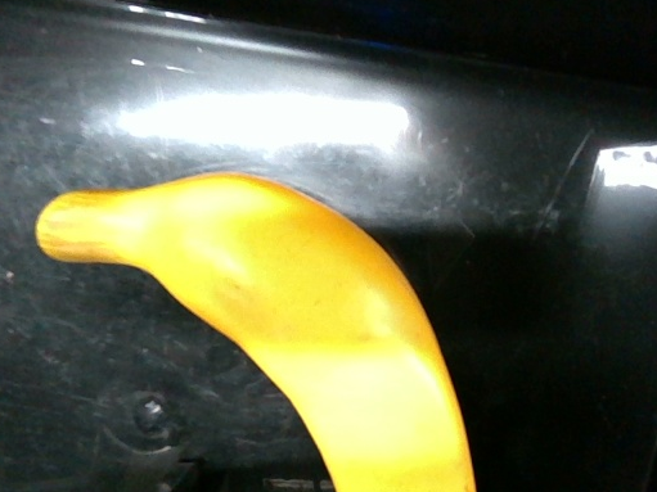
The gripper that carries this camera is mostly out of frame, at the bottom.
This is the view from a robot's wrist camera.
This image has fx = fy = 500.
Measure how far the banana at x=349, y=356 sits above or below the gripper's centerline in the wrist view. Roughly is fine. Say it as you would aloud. up by two inches
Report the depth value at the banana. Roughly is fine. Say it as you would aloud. four inches
